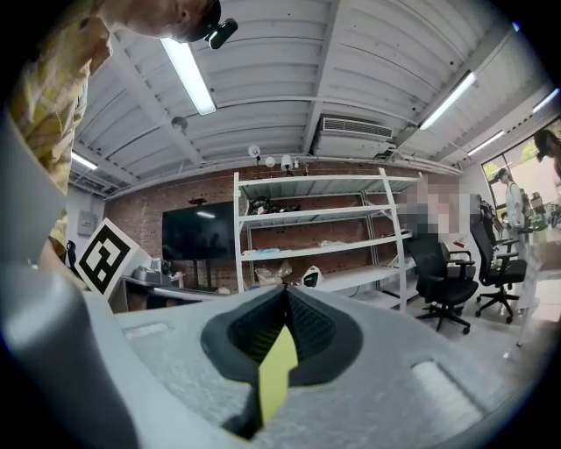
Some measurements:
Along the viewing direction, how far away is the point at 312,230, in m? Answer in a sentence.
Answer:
In camera coordinates, the point at 312,230 has a depth of 2.10 meters.
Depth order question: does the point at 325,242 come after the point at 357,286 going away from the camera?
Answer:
No
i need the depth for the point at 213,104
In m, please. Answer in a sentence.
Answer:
Relative to the camera, the point at 213,104 sits at a depth of 1.03 meters.
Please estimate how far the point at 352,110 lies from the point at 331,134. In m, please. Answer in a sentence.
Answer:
The actual distance between the point at 352,110 and the point at 331,134 is close to 0.55 meters.
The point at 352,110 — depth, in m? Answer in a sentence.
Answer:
Seen from the camera, the point at 352,110 lies at a depth of 1.58 meters.
